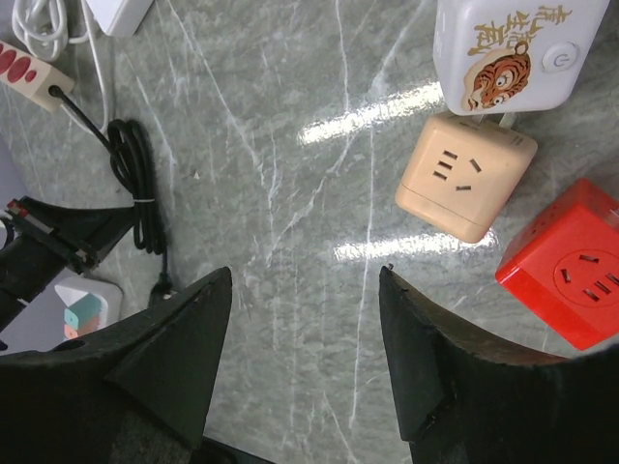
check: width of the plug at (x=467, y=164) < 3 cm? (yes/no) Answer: No
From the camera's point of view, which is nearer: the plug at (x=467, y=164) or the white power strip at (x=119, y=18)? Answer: The plug, I think.
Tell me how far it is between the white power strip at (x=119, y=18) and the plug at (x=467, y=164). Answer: Best guess: 35.4 cm.
